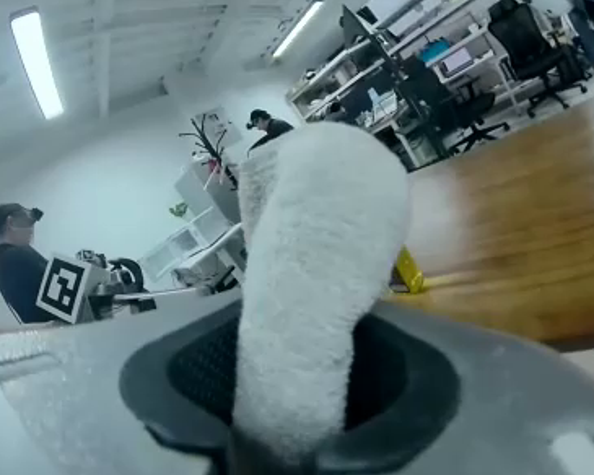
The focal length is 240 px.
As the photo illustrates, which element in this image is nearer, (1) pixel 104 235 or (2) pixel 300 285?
(2) pixel 300 285

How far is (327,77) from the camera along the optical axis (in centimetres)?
348.5

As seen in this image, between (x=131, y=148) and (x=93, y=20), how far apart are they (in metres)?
1.536

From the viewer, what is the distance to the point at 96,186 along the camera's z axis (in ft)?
7.335

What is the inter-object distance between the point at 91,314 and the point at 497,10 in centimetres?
334.6

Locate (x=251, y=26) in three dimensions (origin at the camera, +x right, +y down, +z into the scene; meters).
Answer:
(-0.665, -2.893, 2.574)

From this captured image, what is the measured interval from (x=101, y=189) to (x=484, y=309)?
10.309ft

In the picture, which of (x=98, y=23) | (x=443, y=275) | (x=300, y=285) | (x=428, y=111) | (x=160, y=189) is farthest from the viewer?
(x=160, y=189)

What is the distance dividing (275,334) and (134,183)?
10.058ft

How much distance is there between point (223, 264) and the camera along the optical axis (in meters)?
2.031

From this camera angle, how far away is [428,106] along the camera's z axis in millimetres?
1983

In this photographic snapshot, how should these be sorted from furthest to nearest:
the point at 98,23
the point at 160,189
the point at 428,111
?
the point at 160,189 → the point at 428,111 → the point at 98,23

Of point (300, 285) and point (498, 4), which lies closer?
point (300, 285)

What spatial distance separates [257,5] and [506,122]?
10.765ft

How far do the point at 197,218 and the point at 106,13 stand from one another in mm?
1771

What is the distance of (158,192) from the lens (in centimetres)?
259.7

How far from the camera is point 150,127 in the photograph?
259.4 cm

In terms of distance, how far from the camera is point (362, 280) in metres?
0.082

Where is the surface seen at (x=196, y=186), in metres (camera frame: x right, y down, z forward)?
(-1.051, -0.496, 2.408)

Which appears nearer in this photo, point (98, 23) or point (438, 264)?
point (438, 264)

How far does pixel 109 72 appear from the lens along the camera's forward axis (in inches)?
75.31

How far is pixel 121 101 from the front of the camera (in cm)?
240.5

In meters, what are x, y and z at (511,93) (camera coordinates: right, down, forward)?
(2.362, -1.379, 1.827)
